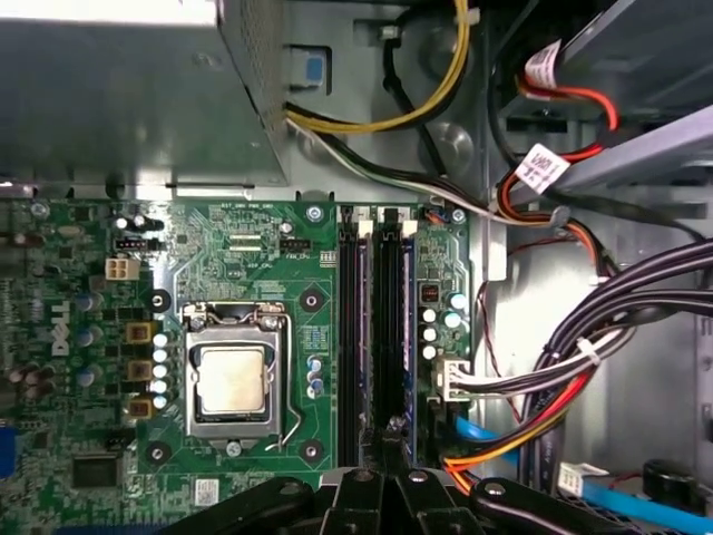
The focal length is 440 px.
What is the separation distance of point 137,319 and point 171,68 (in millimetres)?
153

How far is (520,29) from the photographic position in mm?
208

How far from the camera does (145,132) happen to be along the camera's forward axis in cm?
14.1

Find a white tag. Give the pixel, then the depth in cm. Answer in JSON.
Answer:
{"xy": [543, 167], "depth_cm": 15.3}

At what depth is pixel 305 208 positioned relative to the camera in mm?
222

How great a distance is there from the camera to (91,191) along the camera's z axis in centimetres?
22.4

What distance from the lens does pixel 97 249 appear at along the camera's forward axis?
21.4 centimetres

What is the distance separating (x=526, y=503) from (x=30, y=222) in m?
0.240

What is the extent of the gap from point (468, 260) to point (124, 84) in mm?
172

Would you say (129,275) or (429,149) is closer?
(129,275)

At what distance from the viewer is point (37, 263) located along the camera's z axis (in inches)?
8.39

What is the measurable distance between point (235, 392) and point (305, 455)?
0.048 m

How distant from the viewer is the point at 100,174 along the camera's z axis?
0.661 feet

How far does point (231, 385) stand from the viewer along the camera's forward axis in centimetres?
21.3

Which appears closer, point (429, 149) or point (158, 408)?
point (158, 408)

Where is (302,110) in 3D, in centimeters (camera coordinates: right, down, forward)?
(-2.5, -7.6, 20.6)

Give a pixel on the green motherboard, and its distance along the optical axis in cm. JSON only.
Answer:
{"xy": [251, 239], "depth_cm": 22.0}

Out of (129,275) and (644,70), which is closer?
(644,70)

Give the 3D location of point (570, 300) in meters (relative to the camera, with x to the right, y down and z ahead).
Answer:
(0.122, 0.015, 0.248)

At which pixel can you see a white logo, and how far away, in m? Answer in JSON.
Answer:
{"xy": [59, 336], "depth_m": 0.213}
